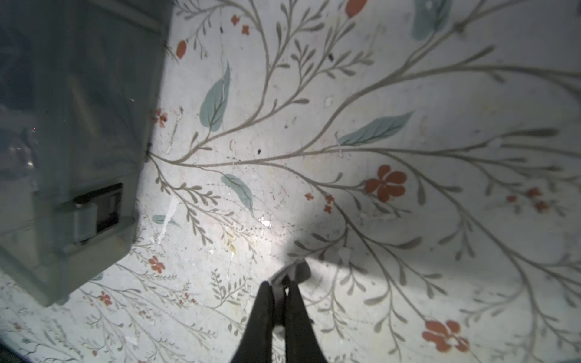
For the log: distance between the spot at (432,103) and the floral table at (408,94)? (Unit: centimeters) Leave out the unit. 0.9
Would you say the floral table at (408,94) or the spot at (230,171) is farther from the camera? spot at (230,171)
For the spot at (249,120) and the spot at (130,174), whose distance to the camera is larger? spot at (130,174)
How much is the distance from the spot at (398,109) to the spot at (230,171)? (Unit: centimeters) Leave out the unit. 8.4
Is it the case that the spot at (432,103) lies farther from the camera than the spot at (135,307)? nope
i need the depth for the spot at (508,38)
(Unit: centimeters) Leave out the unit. 6.7
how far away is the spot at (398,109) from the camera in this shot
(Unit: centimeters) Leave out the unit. 8.1
